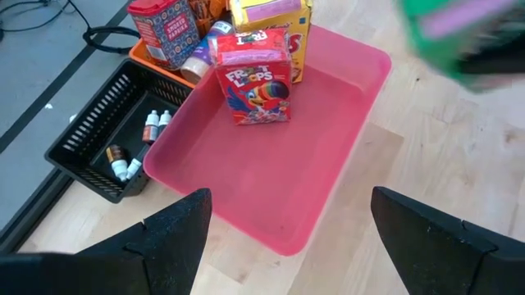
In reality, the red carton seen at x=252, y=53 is 0.07 metres wide.
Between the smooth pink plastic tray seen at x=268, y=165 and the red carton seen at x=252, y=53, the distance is 0.14 metres.
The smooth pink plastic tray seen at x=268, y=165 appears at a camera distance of 0.34 metres.
